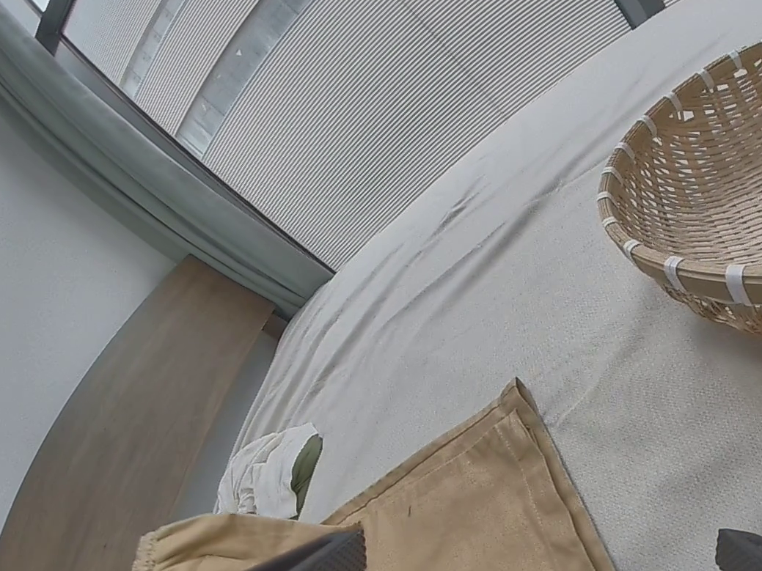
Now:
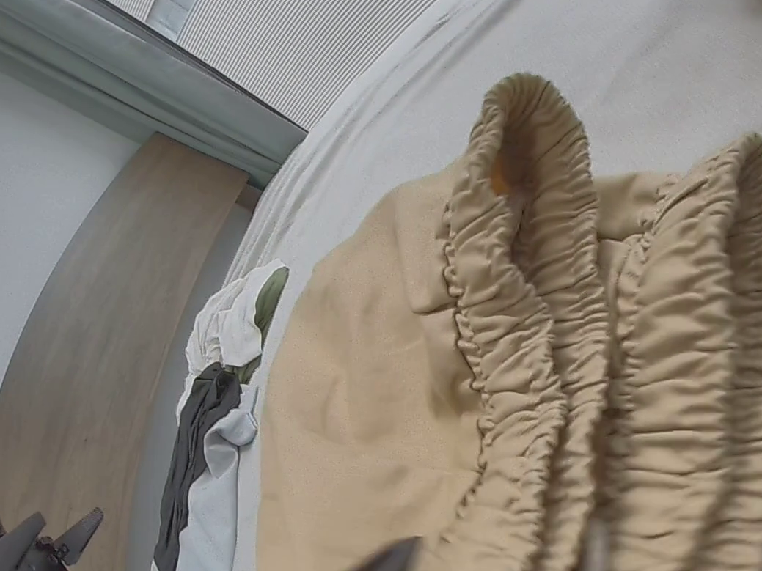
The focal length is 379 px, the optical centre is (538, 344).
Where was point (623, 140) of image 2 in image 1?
[602, 449]
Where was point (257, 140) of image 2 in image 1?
[284, 275]
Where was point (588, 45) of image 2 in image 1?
[580, 327]
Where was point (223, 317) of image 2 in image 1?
[258, 471]
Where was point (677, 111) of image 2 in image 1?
[639, 438]
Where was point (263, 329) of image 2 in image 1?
[298, 494]
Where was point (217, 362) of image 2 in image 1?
[251, 511]
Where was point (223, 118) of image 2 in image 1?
[254, 253]
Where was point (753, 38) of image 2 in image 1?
[699, 373]
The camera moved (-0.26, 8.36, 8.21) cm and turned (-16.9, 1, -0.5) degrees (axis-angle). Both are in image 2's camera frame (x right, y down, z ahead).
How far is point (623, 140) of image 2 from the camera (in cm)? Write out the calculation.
In image 1: (602, 449)
Lens distortion: too large to triangulate
Estimated depth ≈ 14.6 cm
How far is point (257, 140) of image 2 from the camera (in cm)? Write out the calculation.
In image 1: (284, 275)
Lens distortion: too large to triangulate
Estimated depth ≈ 96.9 cm
